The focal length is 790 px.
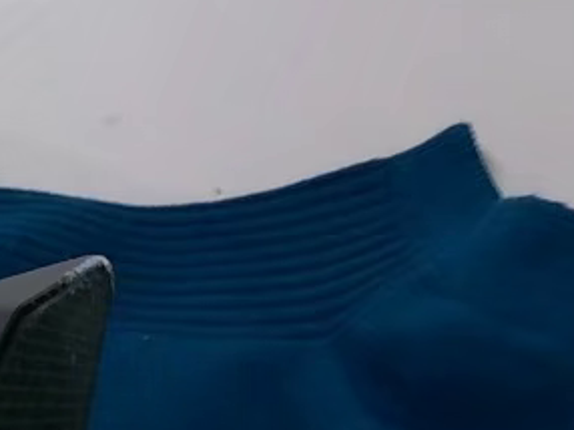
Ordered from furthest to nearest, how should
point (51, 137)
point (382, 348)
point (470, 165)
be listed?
point (51, 137) > point (470, 165) > point (382, 348)

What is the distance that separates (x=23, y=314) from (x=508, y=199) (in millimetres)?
98

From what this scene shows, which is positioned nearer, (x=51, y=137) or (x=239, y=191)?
(x=239, y=191)

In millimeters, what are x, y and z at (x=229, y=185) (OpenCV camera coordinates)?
(-13, -7, 179)

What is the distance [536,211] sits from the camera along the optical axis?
13.7 centimetres

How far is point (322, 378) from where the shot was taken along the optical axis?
134mm

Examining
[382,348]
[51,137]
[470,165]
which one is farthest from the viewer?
[51,137]

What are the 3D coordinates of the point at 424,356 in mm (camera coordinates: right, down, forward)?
(22, 22, 124)

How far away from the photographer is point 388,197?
16.2cm

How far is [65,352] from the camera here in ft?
0.28

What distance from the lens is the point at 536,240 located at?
5.22 inches

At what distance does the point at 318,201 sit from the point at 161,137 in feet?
0.17

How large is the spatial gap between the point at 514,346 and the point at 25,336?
0.07 metres

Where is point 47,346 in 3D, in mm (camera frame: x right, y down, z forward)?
(-24, 13, 81)

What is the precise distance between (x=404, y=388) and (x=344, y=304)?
2.5cm

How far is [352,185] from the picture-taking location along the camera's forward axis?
0.17 metres

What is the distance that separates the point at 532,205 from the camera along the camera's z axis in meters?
0.14

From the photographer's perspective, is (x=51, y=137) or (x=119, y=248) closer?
(x=119, y=248)

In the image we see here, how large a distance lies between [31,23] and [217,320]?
0.475ft

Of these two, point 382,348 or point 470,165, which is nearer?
point 382,348

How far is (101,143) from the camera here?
20.3 cm

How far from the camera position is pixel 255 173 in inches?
7.05
